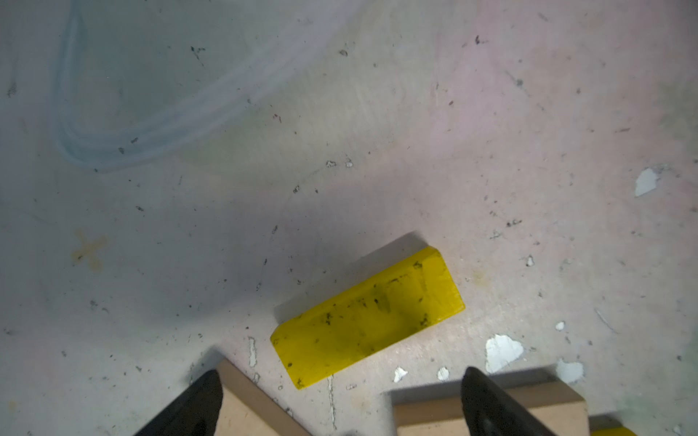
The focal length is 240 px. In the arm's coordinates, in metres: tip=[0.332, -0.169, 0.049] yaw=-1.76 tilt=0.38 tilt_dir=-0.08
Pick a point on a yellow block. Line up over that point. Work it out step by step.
Yellow block: pixel (408, 297)
Spot straight below the gripper: (343, 340)
Gap right in the image ≈ 0.031 m
Gap up in the image ≈ 0.021 m
Image right, in the arm's axes = (cos(yaw), sin(yaw)) = (cos(-1.76), sin(-1.76)) = (-0.188, -0.982)
Image up, in the arm's axes = (-sin(yaw), cos(yaw)) = (0.982, -0.188)
Move = gap right × image right + gap up × image up = 0.031 × (-0.188, -0.982) + 0.021 × (0.982, -0.188) = (0.015, -0.034) m
Goal = tip + move = (0.332, -0.169) + (0.015, -0.034) = (0.347, -0.203) m
Distance to move = √(0.015² + (-0.034)²) = 0.037 m
Lined up before the move (within 0.02 m)? 0.037 ≥ 0.02, so no
